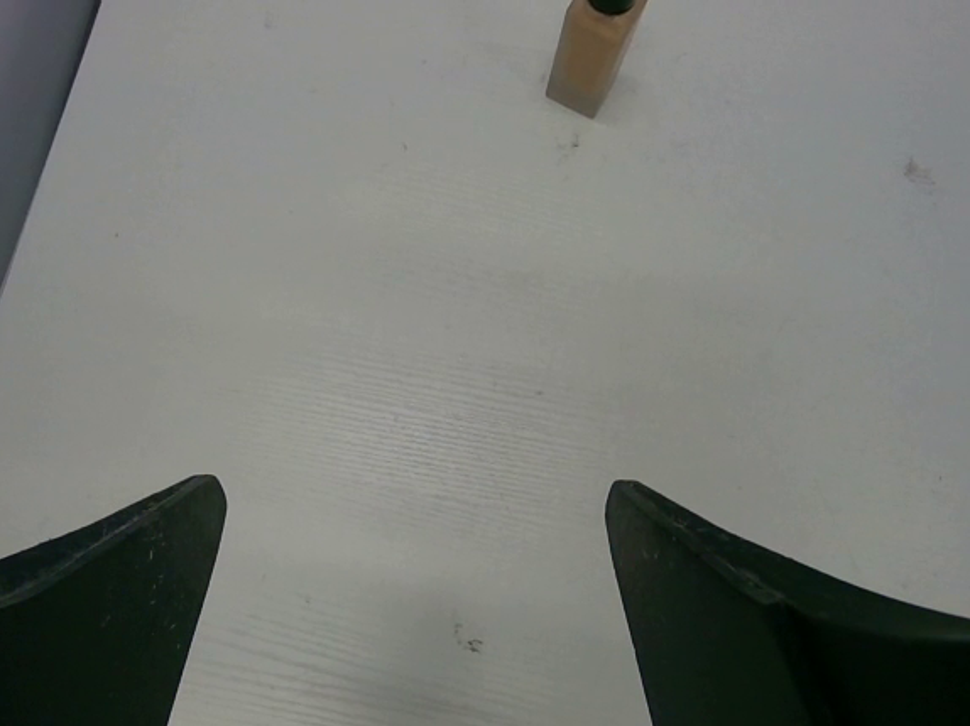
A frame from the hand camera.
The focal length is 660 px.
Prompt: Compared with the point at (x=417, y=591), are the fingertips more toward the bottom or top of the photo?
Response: top

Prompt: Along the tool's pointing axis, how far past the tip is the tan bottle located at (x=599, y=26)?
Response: 10.1 inches

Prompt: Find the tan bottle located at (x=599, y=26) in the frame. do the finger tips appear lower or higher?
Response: lower

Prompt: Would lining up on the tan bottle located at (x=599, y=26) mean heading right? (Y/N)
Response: Y

